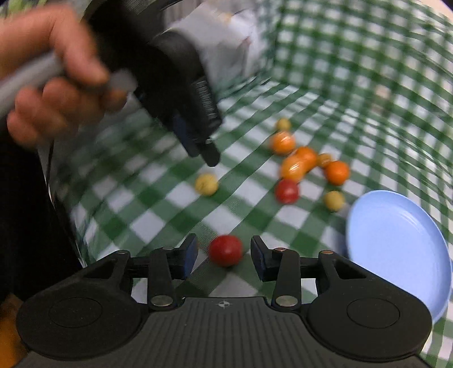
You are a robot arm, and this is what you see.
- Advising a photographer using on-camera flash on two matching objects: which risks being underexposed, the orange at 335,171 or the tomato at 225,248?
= the orange
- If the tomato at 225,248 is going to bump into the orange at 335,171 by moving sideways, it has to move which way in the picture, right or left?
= right
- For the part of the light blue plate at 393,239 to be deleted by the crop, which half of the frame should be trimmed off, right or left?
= right
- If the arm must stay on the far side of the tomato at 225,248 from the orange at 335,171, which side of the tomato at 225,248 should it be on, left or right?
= left
